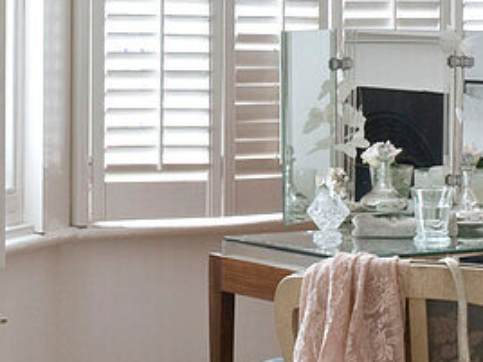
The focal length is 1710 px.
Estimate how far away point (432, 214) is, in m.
4.055
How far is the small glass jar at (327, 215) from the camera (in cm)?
401.6
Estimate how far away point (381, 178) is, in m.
4.203
